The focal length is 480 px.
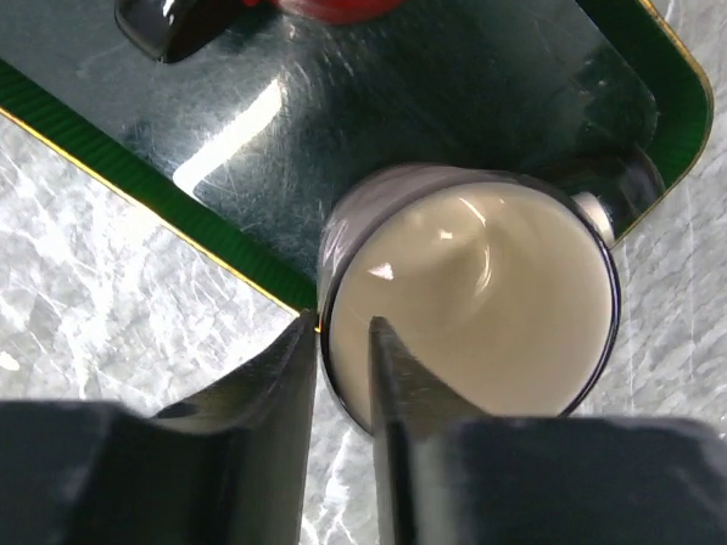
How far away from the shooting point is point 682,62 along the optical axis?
0.603ft

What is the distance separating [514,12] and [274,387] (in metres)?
0.18

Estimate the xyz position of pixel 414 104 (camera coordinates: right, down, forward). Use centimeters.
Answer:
(2.1, -7.1, 19.9)

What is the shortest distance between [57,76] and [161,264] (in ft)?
0.28

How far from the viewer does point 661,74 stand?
7.67 inches

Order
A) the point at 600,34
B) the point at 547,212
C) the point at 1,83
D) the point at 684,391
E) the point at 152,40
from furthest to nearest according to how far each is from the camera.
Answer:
the point at 684,391
the point at 600,34
the point at 1,83
the point at 547,212
the point at 152,40

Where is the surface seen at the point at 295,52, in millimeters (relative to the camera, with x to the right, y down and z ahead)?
(-27, -87, 188)

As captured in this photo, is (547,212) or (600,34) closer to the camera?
(547,212)

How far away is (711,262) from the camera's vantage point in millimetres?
243

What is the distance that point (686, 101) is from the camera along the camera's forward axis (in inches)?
7.73

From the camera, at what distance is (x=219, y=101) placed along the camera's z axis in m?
0.19

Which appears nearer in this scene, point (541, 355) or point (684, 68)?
point (541, 355)

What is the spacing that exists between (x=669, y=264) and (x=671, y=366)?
6.4 centimetres

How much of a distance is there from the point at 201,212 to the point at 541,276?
0.454ft

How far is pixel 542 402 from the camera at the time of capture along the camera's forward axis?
153 mm

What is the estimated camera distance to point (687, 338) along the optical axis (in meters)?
0.26

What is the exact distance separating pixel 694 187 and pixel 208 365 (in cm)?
25.3

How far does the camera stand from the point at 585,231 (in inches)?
5.49

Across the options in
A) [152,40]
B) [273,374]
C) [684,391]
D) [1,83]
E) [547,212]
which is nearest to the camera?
[273,374]

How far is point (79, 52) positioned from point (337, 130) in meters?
0.10

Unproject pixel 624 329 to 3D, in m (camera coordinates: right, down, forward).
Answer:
(0.139, 0.030, 0.253)

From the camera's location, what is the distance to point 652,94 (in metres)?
0.20
